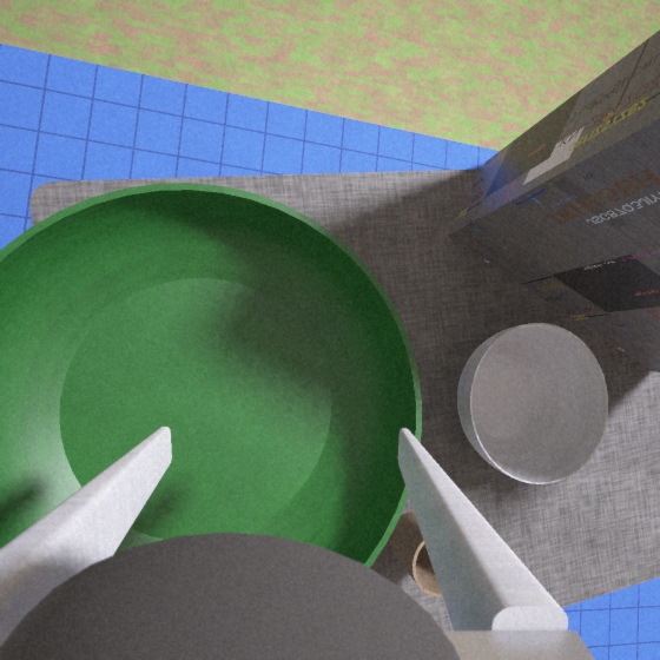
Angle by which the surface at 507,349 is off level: 46°
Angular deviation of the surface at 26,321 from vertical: 39°
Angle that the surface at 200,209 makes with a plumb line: 18°
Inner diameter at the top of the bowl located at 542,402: 3 inches
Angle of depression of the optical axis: 76°
